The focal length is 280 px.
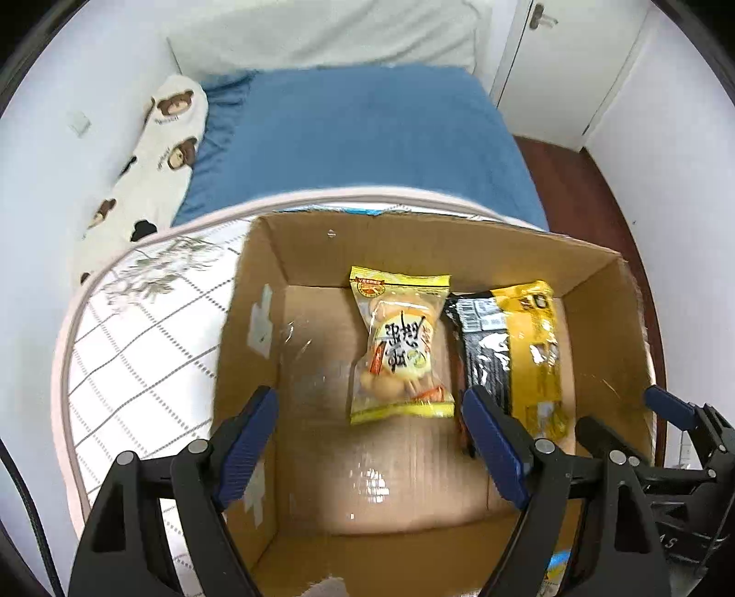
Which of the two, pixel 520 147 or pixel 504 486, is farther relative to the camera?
pixel 520 147

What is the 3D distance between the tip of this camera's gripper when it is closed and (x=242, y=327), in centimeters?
8.8

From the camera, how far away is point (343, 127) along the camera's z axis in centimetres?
79.9

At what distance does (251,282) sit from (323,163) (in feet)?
2.342

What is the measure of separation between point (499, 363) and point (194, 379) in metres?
0.267

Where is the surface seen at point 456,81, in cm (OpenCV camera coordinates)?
(41.0, -103.6, 90.4)

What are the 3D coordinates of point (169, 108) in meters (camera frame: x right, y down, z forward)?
(-0.776, -0.804, 0.686)

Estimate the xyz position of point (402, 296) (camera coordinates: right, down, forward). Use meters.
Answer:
(0.030, -0.012, 0.235)

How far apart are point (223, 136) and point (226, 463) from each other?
1.120 meters

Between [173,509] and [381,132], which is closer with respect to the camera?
[173,509]

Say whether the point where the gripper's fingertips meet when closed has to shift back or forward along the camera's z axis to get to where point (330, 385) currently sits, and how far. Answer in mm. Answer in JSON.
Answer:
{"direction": "forward", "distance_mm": 107}

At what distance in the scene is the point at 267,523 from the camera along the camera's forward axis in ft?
0.546

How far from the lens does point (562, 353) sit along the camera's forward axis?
263 mm

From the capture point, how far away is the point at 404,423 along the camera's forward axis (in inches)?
9.08

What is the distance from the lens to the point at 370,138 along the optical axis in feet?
2.569

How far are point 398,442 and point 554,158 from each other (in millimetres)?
2078

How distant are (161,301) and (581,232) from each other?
1798mm

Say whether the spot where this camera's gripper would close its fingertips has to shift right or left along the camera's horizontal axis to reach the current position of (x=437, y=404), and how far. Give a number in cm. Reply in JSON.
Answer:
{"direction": "right", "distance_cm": 5.7}

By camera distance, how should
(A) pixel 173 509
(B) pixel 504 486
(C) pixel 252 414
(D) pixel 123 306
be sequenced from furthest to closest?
(D) pixel 123 306 → (A) pixel 173 509 → (C) pixel 252 414 → (B) pixel 504 486

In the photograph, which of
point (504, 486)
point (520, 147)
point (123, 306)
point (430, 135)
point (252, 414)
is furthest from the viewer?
point (520, 147)

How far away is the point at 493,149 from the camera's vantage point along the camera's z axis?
0.781 meters

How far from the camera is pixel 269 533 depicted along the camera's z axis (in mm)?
167

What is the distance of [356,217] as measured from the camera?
0.176 metres

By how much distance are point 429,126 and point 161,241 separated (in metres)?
0.886

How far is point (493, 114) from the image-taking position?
2.787 feet

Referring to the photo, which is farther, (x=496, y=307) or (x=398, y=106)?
(x=398, y=106)

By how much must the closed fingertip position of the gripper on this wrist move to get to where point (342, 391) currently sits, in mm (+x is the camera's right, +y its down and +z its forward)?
(-20, 35, 105)
